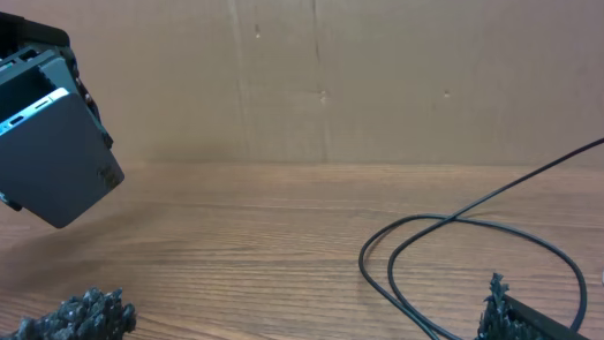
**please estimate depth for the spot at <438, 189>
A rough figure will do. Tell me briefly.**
53 centimetres.

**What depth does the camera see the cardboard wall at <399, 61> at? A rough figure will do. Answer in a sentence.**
I'd say 57 centimetres.

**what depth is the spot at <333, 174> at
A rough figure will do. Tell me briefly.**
Close to 62 centimetres.

